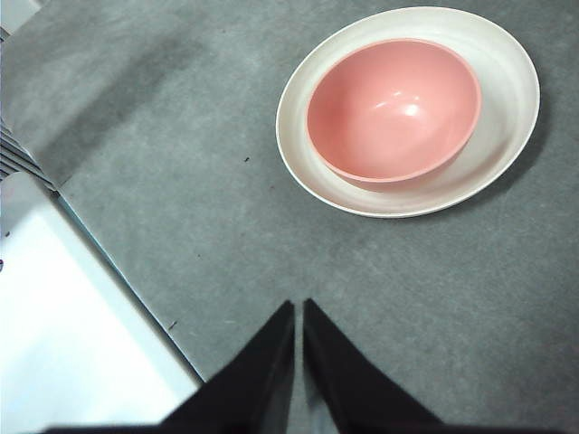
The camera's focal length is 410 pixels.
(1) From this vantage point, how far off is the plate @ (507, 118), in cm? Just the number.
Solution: 30.2
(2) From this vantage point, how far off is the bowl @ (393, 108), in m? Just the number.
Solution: 0.350
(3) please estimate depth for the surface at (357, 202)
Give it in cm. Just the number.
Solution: 31.4
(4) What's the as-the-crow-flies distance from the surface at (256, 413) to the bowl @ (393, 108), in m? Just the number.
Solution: 0.320
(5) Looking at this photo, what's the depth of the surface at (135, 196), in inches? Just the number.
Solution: 15.7
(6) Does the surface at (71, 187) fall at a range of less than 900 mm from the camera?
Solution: Yes
